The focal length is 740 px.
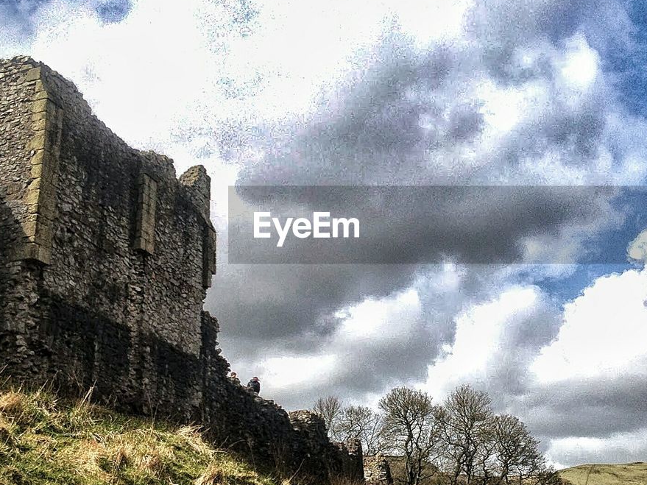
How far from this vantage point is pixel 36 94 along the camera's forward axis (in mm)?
16553

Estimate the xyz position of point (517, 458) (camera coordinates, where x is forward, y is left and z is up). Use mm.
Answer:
(39748, -10515, -11657)

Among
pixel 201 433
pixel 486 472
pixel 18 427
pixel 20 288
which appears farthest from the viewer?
pixel 486 472

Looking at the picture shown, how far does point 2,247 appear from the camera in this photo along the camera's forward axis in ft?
51.6

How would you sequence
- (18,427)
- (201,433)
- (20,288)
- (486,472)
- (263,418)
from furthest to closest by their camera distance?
(486,472)
(263,418)
(201,433)
(20,288)
(18,427)

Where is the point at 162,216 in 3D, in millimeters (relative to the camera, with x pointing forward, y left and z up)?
(20395, 4354, 705)

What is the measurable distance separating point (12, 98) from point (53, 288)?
14.3 feet

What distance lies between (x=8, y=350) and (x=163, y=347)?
16.6ft

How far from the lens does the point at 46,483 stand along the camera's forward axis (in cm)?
1045

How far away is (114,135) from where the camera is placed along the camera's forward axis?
61.8 feet

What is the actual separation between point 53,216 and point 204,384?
7280 millimetres

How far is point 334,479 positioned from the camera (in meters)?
21.1

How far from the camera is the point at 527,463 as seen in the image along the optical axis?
39940 mm

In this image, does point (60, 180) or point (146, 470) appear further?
point (60, 180)

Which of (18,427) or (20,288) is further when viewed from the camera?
(20,288)

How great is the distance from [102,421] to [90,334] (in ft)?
9.18

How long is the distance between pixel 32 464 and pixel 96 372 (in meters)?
6.03

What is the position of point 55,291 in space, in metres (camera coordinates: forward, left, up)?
(16.09, 5.65, -1.02)

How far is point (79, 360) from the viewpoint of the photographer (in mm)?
16348

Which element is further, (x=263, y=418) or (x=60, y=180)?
(x=263, y=418)

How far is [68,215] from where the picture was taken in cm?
1675

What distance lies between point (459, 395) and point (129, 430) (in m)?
30.8

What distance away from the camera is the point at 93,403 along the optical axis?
15.8m
